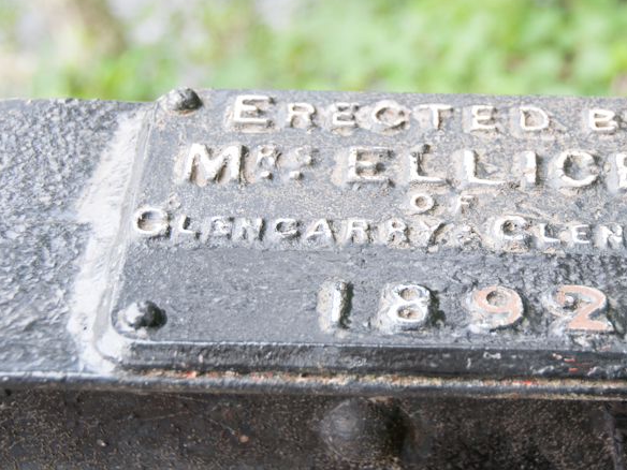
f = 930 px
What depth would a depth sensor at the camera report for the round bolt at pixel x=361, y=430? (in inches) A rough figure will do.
12 in
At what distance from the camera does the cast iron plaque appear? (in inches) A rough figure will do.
12 in
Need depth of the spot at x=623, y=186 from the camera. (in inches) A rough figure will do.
12 in
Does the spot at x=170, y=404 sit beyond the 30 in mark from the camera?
nope
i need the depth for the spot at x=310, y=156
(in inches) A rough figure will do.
13 in
